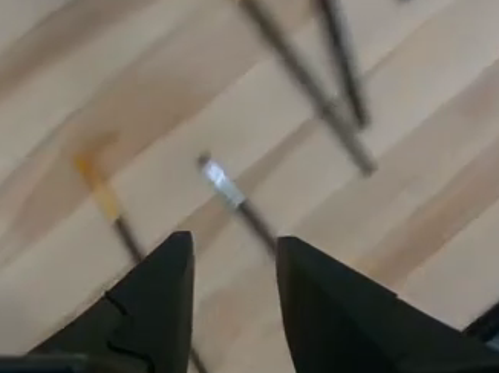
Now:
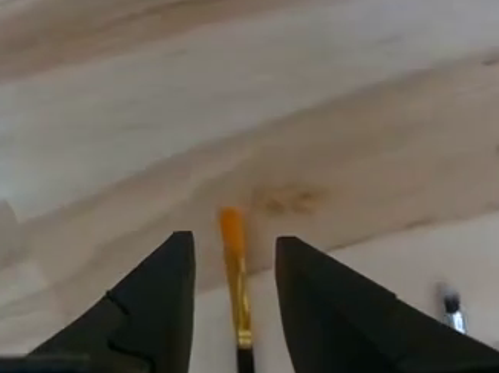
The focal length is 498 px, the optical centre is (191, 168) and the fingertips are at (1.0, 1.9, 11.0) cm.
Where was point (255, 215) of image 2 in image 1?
[90, 154]
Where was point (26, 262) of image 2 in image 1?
out of view
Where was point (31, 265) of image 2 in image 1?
out of view
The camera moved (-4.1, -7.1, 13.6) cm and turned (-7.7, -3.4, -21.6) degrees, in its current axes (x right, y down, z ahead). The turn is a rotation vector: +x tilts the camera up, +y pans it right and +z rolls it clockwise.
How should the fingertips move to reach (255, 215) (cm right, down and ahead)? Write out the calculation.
Same point in image 1: (90, 154)
Lens distortion: small
With the camera's turn undone = (90, 154) rotated by (7.7, 3.4, 21.6) degrees = (143, 57)
Parallax in y = 57 − 215 = -158 px
Pixels from centre = 57 − 168 = -111 px
Depth = (focal length × move down − pixels from centre × move ahead) ÷ parallax = (498 × (-7.1) − (-111) × 13.6) ÷ (-158) = (-3535.8 − (-1509.6)) ÷ (-158) = -2026.2 ÷ (-158) = 12.8 cm
Right of the camera = (x − centre x) × depth ÷ focal length = (255 − 191) × 12.8 ÷ 498 = 1.6 cm
Down from the camera = (y − centre y) × depth ÷ focal length = (215 − 168) × 12.8 ÷ 498 = 1.2 cm
Offset = (right, down, depth) − fingertips = (1.6, 1.2, 12.8) − (1.0, 1.9, 11.0) = (0.6, -0.7, 1.8) cm
Between the fingers? no
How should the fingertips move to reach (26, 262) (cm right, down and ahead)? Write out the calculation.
Same point in image 1: out of view, so can't triangulate
Estimated depth ≈ 13.1 cm
Right of the camera = (x − centre x) × depth ÷ focal length = (26 − 191) × 13.1 ÷ 498 = -4.3 cm
Down from the camera = (y − centre y) × depth ÷ focal length = (262 − 168) × 13.1 ÷ 498 = 2.5 cm
Offset = (right, down, depth) − fingertips = (-4.3, 2.5, 13.1) − (1.0, 1.9, 11.0) = (-5.3, 0.6, 2.1) cm
Between the fingers? no
